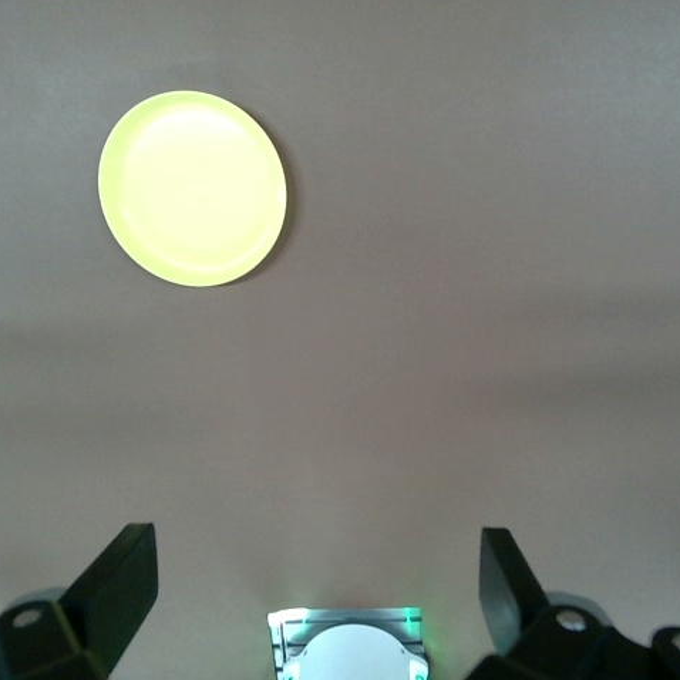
how wide the round bright yellow plastic plate at pixel (191, 174) is?
[A] 4 cm [B] 18 cm [C] 9 cm
[B] 18 cm
What distance is the round bright yellow plastic plate at pixel (191, 174) from the camera at?
[A] 54 cm [B] 33 cm
[A] 54 cm
